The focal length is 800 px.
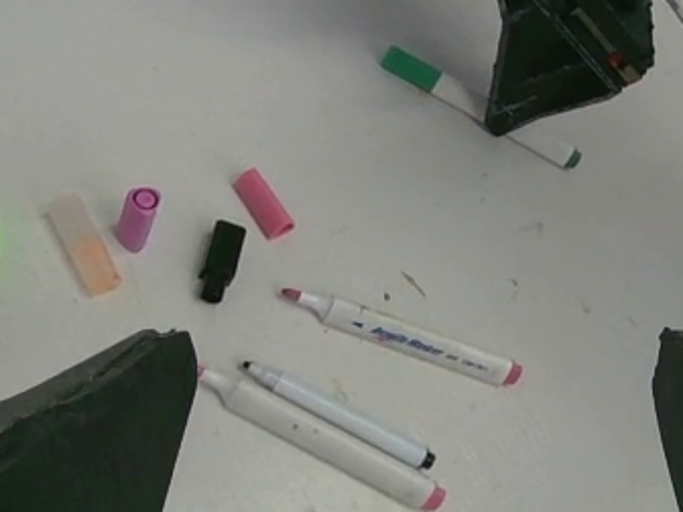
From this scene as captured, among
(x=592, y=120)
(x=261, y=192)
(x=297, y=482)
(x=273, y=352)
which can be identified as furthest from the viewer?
(x=592, y=120)

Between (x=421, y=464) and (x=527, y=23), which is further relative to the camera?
(x=527, y=23)

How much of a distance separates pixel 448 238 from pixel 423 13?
150 mm

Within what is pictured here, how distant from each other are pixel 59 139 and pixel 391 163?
15.1 centimetres

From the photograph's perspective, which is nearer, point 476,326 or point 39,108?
point 39,108

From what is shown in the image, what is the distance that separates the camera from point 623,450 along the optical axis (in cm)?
36.4

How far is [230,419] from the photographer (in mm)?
304

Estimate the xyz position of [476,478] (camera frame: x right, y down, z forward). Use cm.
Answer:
(5.7, 9.3, 33.0)

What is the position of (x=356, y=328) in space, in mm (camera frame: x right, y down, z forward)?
(7, 30, 337)

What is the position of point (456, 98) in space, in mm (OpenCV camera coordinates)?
(63, -86, 433)

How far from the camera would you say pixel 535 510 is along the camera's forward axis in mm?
333

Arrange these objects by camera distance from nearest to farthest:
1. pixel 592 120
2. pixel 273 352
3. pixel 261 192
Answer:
pixel 273 352 < pixel 261 192 < pixel 592 120

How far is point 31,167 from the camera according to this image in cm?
32.2

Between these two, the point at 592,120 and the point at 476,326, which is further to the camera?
the point at 592,120

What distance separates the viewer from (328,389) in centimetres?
32.5

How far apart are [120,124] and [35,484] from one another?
270 mm

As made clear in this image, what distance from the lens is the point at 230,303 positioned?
1.070 feet

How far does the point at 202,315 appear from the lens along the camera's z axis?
0.319m

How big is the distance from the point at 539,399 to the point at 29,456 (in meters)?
0.298

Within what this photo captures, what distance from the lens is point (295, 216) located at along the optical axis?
1.174 feet

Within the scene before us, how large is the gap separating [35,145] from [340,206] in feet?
0.426

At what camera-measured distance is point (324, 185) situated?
37.2 centimetres

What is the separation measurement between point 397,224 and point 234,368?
109mm
